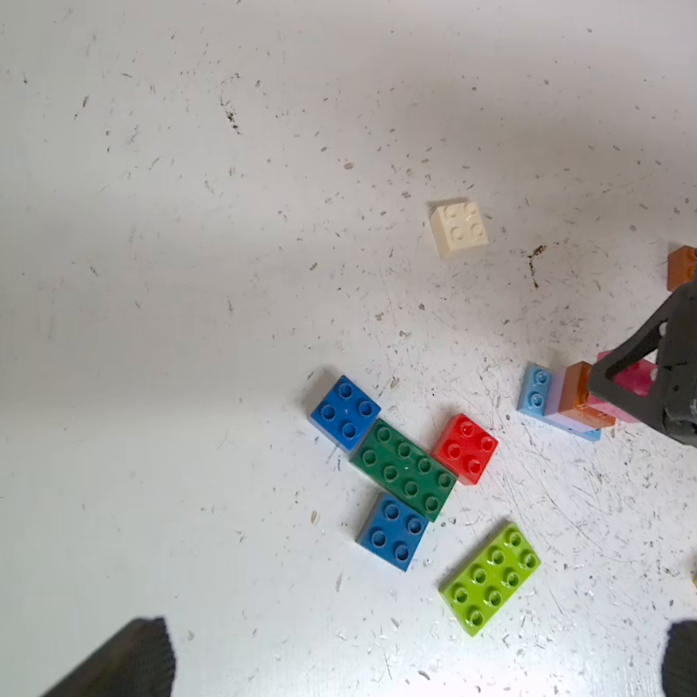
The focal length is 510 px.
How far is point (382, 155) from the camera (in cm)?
37.6
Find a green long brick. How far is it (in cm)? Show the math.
Location: (392, 461)
Edges: (364, 440), (445, 500)
Span in pixels = √((445 - 364)² + (500 - 440)²) = 101 px
True span ≈ 6.2 cm
Depth = focal length · true span / span in pixels = 510 · 6.2 / 101 = 31.3 cm
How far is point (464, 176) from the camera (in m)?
0.392
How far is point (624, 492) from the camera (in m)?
0.370
